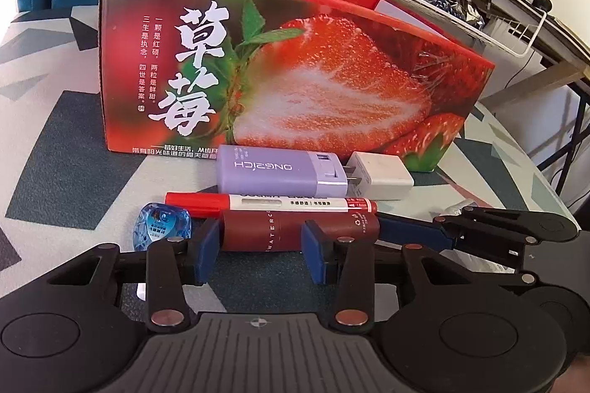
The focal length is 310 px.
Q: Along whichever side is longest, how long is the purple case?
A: 3.5 inches
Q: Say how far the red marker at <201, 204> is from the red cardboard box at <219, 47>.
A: 3.5 inches
